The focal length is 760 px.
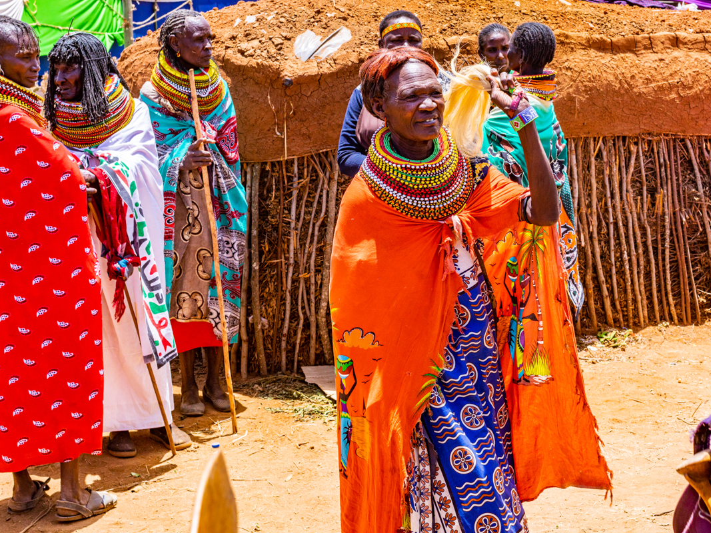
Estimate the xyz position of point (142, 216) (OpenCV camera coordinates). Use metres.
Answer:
(-1.24, -0.29, 4.45)

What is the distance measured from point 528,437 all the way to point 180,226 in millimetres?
3224

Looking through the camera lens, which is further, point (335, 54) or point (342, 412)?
point (335, 54)

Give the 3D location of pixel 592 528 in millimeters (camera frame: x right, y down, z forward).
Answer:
(1141, 1265, 3669)

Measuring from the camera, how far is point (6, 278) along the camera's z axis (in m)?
3.71

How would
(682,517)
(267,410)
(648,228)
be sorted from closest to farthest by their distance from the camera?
(682,517), (267,410), (648,228)

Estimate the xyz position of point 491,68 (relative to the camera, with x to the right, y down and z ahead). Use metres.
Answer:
(0.47, -0.69, 2.66)

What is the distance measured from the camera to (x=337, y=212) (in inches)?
236

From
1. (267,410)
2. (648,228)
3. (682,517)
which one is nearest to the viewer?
(682,517)

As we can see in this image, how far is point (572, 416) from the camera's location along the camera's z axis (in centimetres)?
285

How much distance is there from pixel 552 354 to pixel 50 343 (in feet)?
7.95

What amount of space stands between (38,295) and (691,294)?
220 inches

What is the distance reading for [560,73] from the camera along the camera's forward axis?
20.2 feet

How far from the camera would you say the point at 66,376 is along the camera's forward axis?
3818 mm

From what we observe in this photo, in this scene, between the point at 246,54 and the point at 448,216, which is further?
the point at 246,54

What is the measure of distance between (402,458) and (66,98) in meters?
2.91

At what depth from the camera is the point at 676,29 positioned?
6853mm

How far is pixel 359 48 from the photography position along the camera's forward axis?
5.86 metres

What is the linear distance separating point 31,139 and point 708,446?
3.26m

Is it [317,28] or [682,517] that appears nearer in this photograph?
[682,517]

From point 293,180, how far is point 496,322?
3425mm

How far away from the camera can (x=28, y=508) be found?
13.2ft

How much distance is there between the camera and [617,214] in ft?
21.6
